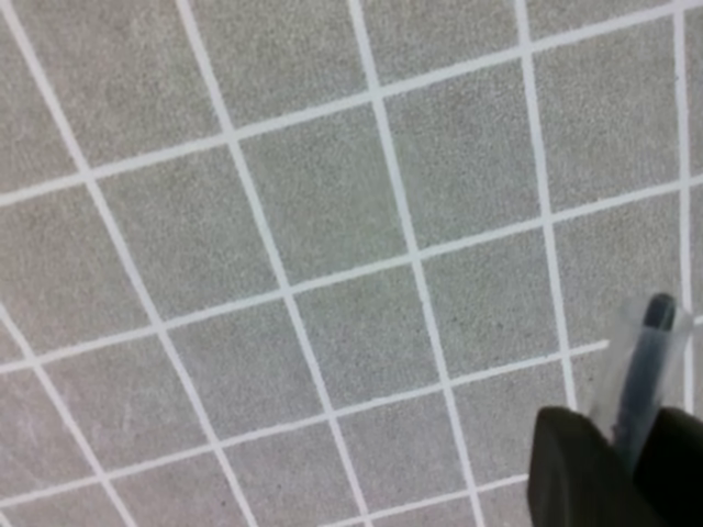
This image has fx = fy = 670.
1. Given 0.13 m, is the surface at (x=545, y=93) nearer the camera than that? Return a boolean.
false
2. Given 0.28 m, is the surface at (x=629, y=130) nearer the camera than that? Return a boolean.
true
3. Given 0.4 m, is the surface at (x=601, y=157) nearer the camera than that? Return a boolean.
true
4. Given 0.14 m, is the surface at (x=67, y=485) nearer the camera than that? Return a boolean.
false
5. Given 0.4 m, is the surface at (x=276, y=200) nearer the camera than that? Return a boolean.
true
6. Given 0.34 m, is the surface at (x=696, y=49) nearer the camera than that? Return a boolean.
true
